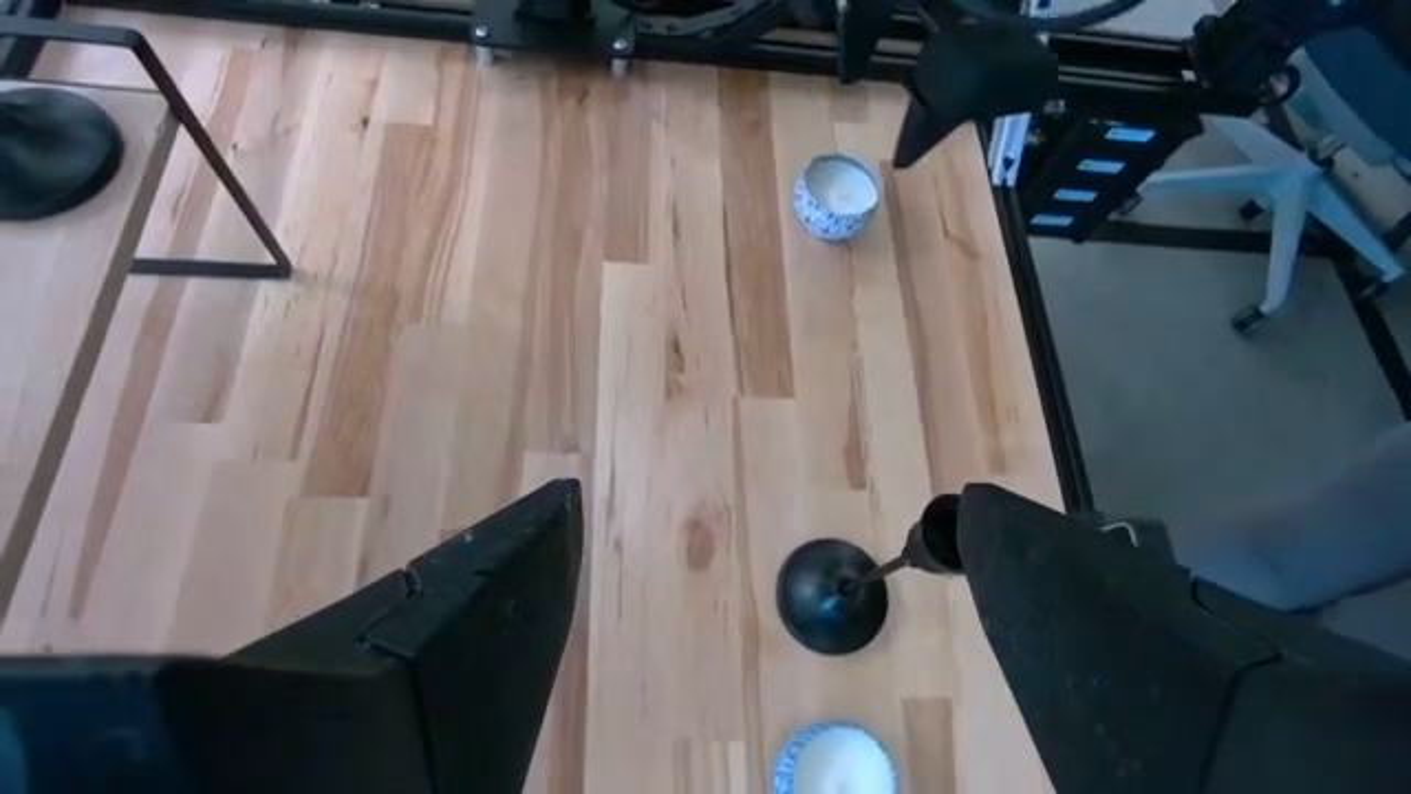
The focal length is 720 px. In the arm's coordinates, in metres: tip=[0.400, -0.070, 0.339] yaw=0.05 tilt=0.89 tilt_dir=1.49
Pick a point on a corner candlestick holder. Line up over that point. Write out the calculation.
Corner candlestick holder: pixel (830, 594)
Going straight down, the gripper lands at: (639, 741)
Error right in the picture ≈ 0.106 m
Error up in the picture ≈ 0.077 m
Picture right, in the arm's axes = (cos(yaw), sin(yaw)) = (cos(0.05), sin(0.05)) = (0.999, 0.050)
Picture up, in the arm's axes = (-sin(yaw), cos(yaw)) = (-0.050, 0.999)
Move = error right · picture right + error up · picture up = 0.106 · (0.999, 0.050) + 0.077 · (-0.050, 0.999) = (0.102, 0.082) m
Target = tip + move = (0.400, -0.070) + (0.102, 0.082) = (0.502, 0.012) m
Distance to move = √(0.102² + 0.082²) = 0.131 m
Lined up to begin with (within 0.02 m)? 0.131 ≥ 0.02, so no
